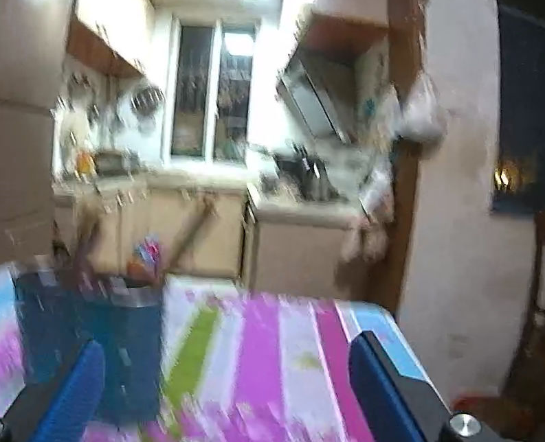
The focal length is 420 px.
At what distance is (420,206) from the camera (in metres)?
1.54

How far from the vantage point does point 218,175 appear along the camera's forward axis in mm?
3500

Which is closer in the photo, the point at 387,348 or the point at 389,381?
the point at 389,381

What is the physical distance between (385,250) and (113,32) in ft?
6.79

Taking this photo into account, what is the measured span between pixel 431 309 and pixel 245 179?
211.2 cm

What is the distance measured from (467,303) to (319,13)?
1.39m

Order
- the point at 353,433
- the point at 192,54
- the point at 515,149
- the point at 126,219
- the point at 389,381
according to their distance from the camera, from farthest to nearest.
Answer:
the point at 192,54 > the point at 126,219 > the point at 515,149 > the point at 353,433 > the point at 389,381

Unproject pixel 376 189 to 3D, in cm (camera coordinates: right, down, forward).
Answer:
(41.0, -12.6, 161.6)

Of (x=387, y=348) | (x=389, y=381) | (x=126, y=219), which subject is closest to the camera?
(x=389, y=381)

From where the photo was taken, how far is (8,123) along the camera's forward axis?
1.00 meters

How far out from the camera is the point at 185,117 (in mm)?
3628

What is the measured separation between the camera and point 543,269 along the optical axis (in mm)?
1604

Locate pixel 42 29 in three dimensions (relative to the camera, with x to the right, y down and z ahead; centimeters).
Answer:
(-70.8, -62.3, 109.2)

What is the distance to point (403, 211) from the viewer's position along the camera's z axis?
1.57m

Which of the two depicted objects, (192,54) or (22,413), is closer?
(22,413)

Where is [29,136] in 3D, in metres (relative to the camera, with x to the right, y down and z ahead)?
(-0.742, -0.270, 1.132)

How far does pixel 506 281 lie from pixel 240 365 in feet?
5.11

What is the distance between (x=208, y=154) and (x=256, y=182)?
0.73 m

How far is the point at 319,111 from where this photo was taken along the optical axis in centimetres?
261.6

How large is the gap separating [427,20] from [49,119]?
1444mm

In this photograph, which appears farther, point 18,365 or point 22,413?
point 18,365

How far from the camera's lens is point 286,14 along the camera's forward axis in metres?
2.78

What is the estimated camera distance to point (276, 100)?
3620mm
